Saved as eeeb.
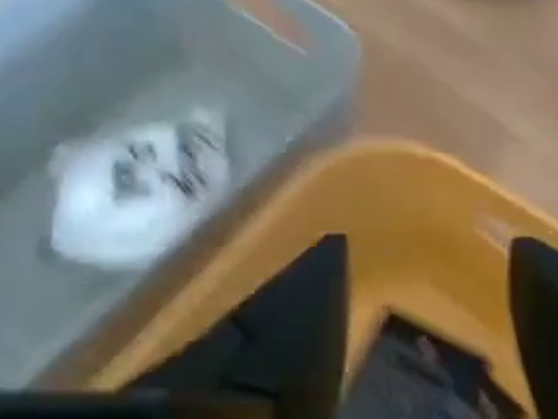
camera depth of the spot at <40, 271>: 29.5 cm
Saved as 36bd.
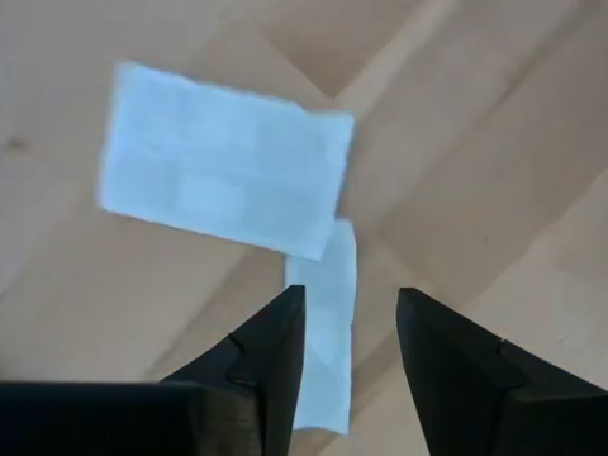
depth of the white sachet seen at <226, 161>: 15.4 cm
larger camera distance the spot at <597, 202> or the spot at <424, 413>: The spot at <597, 202>
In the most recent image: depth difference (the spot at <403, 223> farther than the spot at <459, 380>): 8.9 cm
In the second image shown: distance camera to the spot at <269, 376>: 6.2 cm
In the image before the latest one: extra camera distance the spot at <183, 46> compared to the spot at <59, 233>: 6.5 cm
